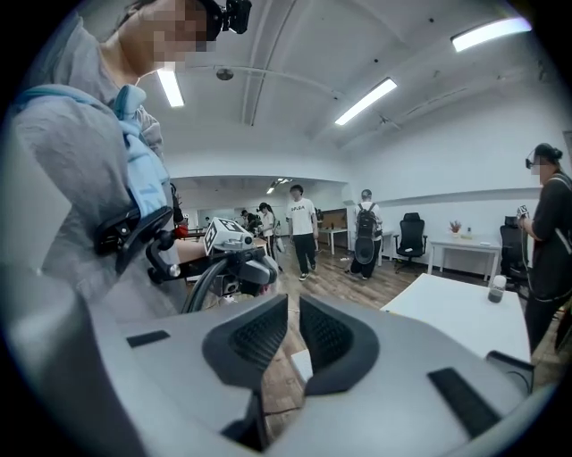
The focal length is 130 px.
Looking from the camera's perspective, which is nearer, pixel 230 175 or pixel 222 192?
pixel 230 175

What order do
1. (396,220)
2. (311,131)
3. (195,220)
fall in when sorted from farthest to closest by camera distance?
(195,220) → (311,131) → (396,220)

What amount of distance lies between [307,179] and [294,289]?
2564 mm

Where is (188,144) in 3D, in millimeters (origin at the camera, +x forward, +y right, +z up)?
(2056, -2049, 1655)

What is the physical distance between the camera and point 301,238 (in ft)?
8.110

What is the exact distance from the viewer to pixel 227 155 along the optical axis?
7.773 feet

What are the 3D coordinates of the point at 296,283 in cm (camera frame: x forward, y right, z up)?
(227.3, 10.0, -100.5)

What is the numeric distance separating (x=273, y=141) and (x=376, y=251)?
308.4cm

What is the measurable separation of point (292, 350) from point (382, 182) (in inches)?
138.12

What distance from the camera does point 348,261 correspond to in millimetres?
3152

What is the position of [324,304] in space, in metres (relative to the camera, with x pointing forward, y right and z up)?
(0.089, 0.025, -0.057)

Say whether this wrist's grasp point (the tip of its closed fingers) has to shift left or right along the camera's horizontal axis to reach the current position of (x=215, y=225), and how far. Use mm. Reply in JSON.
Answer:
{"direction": "left", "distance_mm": 154}

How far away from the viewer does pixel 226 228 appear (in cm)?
27.2

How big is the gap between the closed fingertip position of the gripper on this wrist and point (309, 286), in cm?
223.9

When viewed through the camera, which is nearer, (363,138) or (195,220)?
(363,138)

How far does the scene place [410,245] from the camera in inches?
85.26

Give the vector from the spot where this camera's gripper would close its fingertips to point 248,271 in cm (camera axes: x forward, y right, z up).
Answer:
(10.5, -6.2, -2.2)

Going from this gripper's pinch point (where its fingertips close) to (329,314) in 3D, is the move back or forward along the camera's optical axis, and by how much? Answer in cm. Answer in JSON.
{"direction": "back", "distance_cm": 2.5}

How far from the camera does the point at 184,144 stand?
2.029m

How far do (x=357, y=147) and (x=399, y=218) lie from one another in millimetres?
2185

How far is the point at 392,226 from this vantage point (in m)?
2.717

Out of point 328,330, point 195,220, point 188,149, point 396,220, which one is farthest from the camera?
point 195,220

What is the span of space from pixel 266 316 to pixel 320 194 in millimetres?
5412

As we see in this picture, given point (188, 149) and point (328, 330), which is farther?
point (188, 149)

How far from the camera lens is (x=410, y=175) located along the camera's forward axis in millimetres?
2099

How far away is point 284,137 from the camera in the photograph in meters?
2.831

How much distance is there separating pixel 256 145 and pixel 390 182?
307.1 cm
